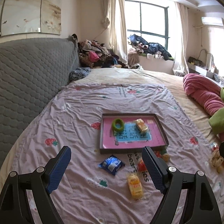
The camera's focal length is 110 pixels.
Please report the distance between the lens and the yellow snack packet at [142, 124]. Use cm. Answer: Looks like 51.9 centimeters.
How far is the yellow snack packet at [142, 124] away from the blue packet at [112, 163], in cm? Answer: About 25.3 centimeters, straight-line.
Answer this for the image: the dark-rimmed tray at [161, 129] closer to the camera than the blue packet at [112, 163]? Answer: No.
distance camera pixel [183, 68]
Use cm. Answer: I'd say 222.5 centimeters.
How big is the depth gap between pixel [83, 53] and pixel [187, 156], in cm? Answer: Pixel [83, 53] is farther by 131.1 centimeters.
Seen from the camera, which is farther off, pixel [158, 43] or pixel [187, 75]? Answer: Probably pixel [158, 43].
